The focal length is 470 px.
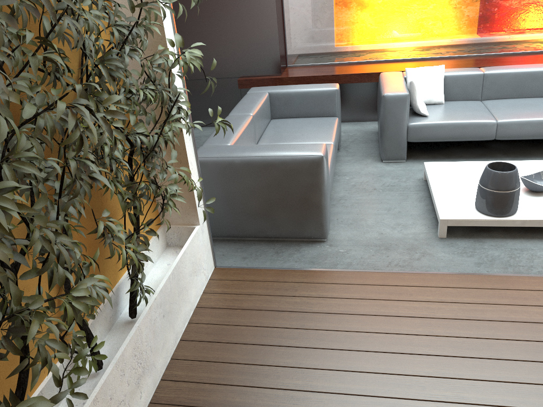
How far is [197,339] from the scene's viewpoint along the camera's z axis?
252 cm

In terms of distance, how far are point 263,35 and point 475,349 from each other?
4.19 m

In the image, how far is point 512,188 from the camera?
3.01 meters

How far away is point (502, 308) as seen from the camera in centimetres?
253

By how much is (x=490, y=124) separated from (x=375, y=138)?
1248 mm

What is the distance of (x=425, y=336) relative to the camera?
2.39 m

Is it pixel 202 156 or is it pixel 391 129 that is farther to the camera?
pixel 391 129

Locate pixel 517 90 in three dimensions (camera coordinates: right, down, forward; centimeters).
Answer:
(240, -110, 459)

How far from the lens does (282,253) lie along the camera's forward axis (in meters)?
3.22

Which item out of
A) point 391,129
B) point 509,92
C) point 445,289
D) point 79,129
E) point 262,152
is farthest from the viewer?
point 509,92

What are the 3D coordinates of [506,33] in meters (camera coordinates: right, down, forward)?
(2.67, -1.94, 5.35)

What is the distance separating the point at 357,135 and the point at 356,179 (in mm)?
1180

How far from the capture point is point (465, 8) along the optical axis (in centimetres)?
531

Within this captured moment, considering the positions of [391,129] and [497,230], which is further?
[391,129]

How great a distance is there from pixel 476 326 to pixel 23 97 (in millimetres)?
2299

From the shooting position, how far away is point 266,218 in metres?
3.27

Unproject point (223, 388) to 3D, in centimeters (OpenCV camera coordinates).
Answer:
(-23, 87, 221)

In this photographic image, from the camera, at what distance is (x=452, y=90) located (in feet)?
15.4

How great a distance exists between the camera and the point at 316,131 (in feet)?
13.9

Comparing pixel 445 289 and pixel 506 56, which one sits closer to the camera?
pixel 445 289

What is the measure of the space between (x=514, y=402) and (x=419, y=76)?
3.35 meters

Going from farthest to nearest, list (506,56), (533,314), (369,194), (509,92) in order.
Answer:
(506,56), (509,92), (369,194), (533,314)

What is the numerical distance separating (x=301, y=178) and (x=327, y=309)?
2.91 ft
